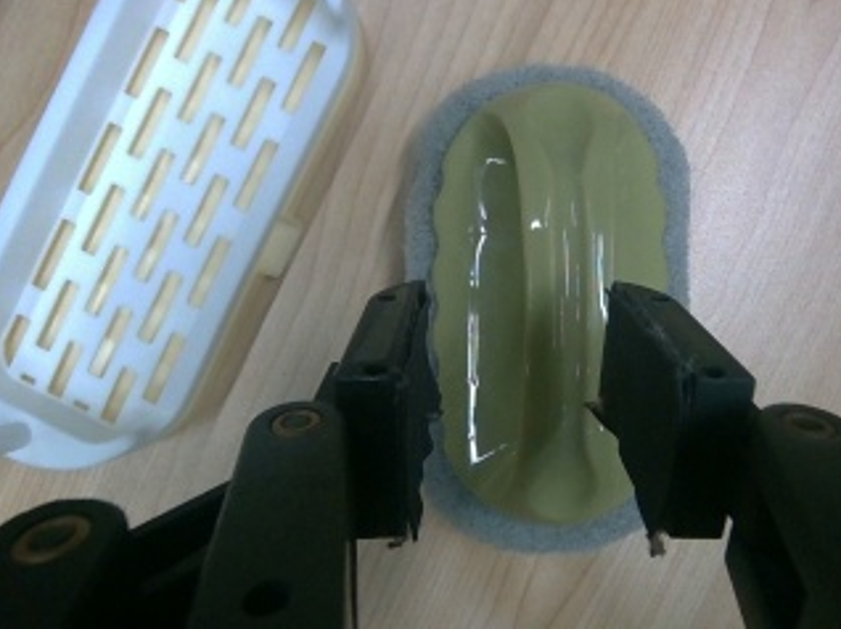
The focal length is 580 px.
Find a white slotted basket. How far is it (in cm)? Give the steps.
Location: (149, 204)
Edge pixels: (25, 151), (252, 265)
Size in pixels = √((252 − 25)² + (265 − 151)²) = 254 px
Physical size ≈ 7.0 cm
Distance from the camera = focal length × physical size ÷ size in pixels = 580 × 7.0 ÷ 254 = 16.0 cm
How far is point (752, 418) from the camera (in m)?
0.073
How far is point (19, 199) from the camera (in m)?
0.162
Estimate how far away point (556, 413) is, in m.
0.134
